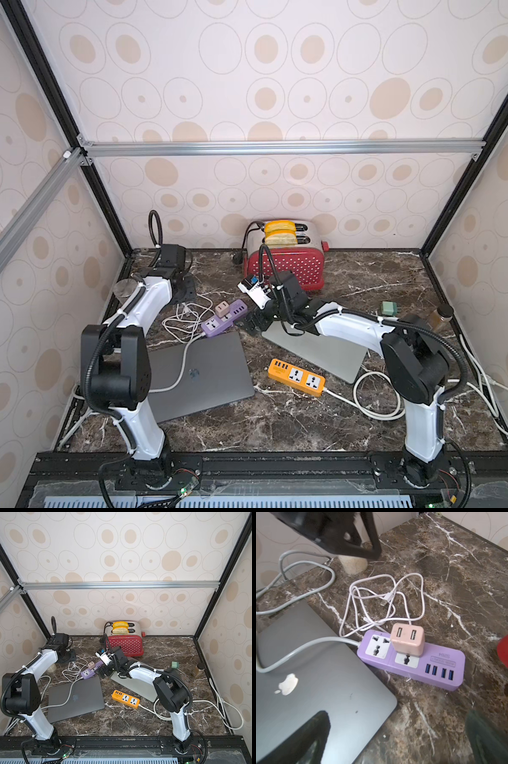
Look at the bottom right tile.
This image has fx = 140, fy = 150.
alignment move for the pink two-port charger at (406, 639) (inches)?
Right by 0.4 in / up by 0.3 in.
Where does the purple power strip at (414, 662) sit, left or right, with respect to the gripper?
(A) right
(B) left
A
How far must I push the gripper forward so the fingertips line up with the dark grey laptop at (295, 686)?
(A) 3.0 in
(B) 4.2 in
B
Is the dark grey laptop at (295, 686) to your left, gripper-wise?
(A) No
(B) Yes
B
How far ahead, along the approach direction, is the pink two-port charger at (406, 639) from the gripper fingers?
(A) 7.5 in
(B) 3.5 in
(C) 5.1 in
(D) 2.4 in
B
